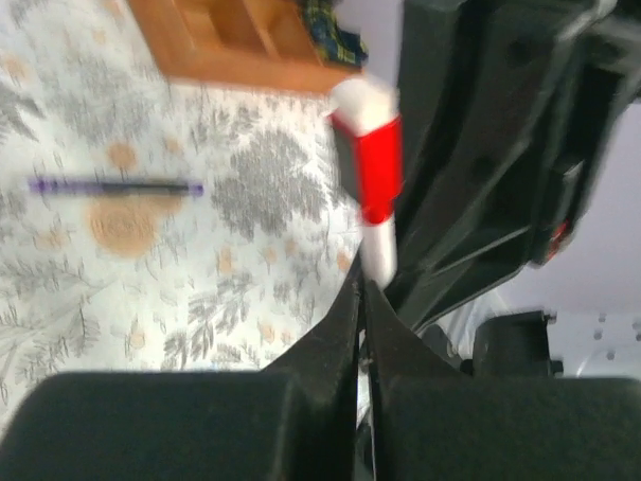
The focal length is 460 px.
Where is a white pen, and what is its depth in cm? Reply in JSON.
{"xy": [366, 120], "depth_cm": 9.8}
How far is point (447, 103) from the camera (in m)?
0.143
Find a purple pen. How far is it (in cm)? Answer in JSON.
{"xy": [45, 184], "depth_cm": 27.5}
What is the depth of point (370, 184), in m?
0.111
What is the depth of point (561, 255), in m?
0.661
